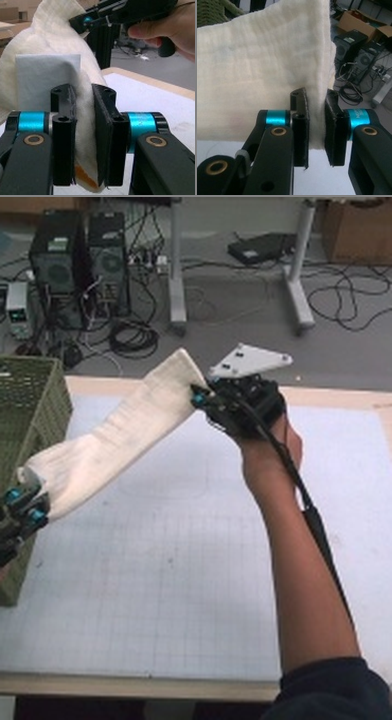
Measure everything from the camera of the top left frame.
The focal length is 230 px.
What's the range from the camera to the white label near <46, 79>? 0.119 meters.
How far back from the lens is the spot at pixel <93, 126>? 0.101 meters.
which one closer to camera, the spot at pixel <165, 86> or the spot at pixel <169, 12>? The spot at pixel <169, 12>.
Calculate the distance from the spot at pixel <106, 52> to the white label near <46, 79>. 1.518 meters.
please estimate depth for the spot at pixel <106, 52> 1.606 meters.
